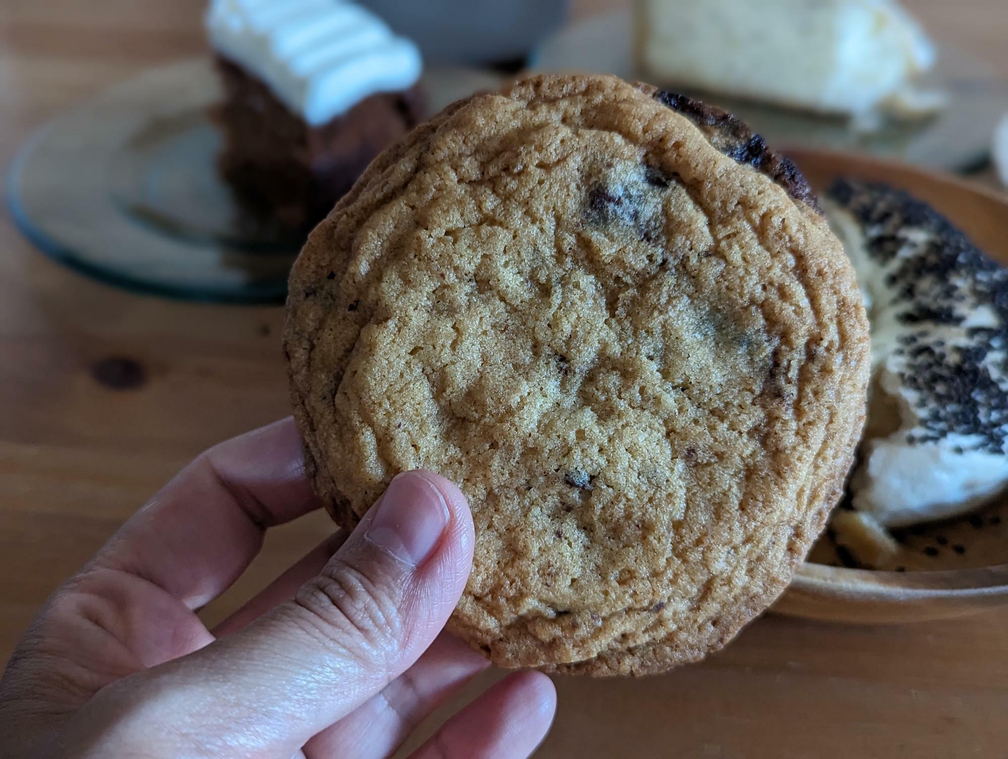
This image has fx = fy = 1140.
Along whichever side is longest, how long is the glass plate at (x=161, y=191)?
18.0 centimetres
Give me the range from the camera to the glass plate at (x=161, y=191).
41.5 centimetres
